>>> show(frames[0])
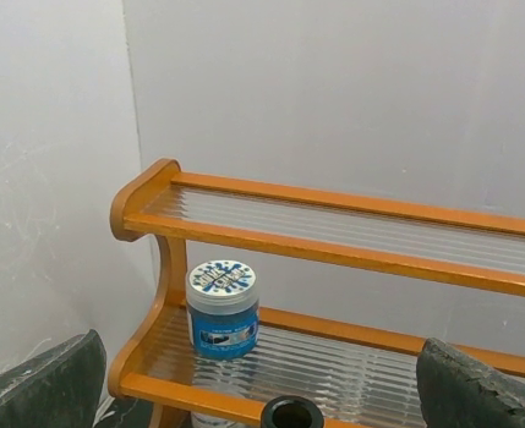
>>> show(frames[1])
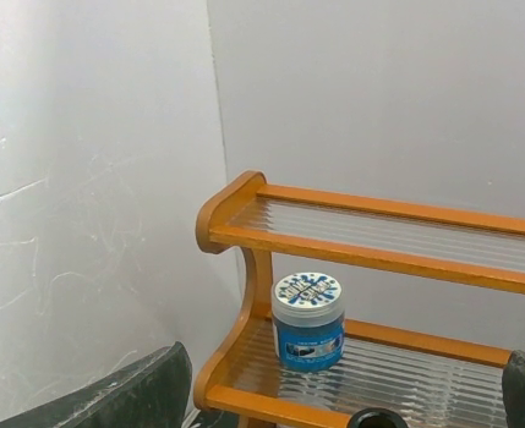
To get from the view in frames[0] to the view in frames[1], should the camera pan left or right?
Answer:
left
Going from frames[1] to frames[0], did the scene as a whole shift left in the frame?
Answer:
yes
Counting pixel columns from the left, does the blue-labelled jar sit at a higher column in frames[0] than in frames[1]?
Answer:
no
